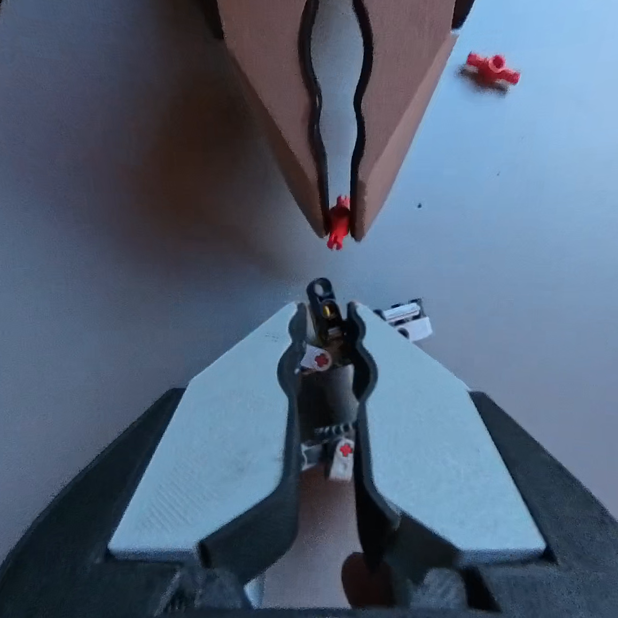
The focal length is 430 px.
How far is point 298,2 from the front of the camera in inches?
4.61

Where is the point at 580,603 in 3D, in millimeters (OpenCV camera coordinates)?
(37, 40, 52)

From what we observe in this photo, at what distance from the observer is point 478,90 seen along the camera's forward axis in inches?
7.68

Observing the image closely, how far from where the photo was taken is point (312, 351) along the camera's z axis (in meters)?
0.147

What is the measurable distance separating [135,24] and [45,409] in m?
0.150

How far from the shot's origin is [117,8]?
179mm

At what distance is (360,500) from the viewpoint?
0.247ft

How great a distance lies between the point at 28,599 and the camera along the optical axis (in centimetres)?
5.6

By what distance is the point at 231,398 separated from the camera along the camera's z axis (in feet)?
0.303

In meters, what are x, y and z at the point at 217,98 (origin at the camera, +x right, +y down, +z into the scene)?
(-0.035, -0.081, 0.181)

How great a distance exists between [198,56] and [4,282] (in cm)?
11.3

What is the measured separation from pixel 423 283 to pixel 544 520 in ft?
0.417

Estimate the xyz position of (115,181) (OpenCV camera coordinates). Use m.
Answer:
(-0.072, -0.046, 0.172)

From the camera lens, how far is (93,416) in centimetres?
16.1

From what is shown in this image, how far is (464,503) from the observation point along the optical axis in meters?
0.067
